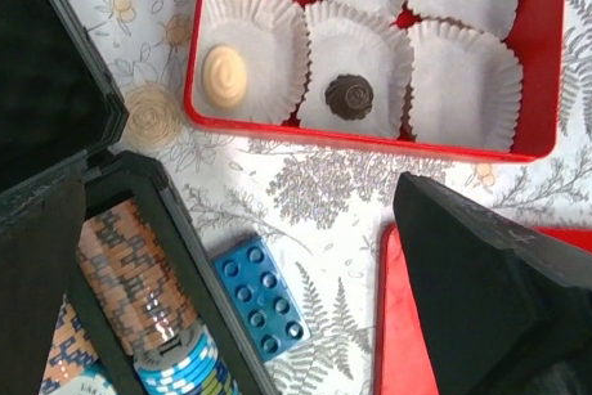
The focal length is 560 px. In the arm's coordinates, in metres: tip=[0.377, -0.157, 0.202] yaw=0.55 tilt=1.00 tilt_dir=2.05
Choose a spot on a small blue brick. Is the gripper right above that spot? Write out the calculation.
Small blue brick: at (251, 277)
Spot straight below the gripper: (209, 188)
Error right in the image ≈ 0.023 m
Error up in the image ≈ -0.050 m
Image right, in the arm's axes = (cos(yaw), sin(yaw)) = (cos(0.55), sin(0.55)) = (0.853, 0.523)
Image up, in the arm's axes = (-sin(yaw), cos(yaw)) = (-0.523, 0.853)
Move = error right × image right + error up × image up = 0.023 × (0.853, 0.523) + (-0.050) × (-0.523, 0.853) = (0.046, -0.031) m
New position = tip + move = (0.377, -0.157) + (0.046, -0.031) = (0.423, -0.188) m
Distance to move = √(0.046² + (-0.031)²) = 0.055 m
Lined up (within 0.02 m)? 0.055 ≥ 0.02, so no
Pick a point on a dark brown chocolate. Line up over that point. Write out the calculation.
Dark brown chocolate: at (349, 93)
Spot straight below the gripper: (209, 188)
Error right in the image ≈ 0.082 m
Error up in the image ≈ 0.057 m
Image right, in the arm's axes = (cos(yaw), sin(yaw)) = (cos(0.55), sin(0.55)) = (0.853, 0.523)
Image up, in the arm's axes = (-sin(yaw), cos(yaw)) = (-0.523, 0.853)
Move = error right × image right + error up × image up = 0.082 × (0.853, 0.523) + 0.057 × (-0.523, 0.853) = (0.040, 0.092) m
New position = tip + move = (0.377, -0.157) + (0.040, 0.092) = (0.417, -0.065) m
Distance to move = √(0.040² + 0.092²) = 0.100 m
Lined up before the move (within 0.02 m)? 0.100 ≥ 0.02, so no
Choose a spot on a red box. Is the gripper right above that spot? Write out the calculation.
Red box: at (536, 41)
Spot straight below the gripper: (209, 188)
Error right in the image ≈ 0.187 m
Error up in the image ≈ 0.086 m
Image right, in the arm's axes = (cos(yaw), sin(yaw)) = (cos(0.55), sin(0.55)) = (0.853, 0.523)
Image up, in the arm's axes = (-sin(yaw), cos(yaw)) = (-0.523, 0.853)
Move = error right × image right + error up × image up = 0.187 × (0.853, 0.523) + 0.086 × (-0.523, 0.853) = (0.115, 0.171) m
New position = tip + move = (0.377, -0.157) + (0.115, 0.171) = (0.492, 0.014) m
Distance to move = √(0.115² + 0.171²) = 0.206 m
Lined up (within 0.02 m)? 0.206 ≥ 0.02, so no
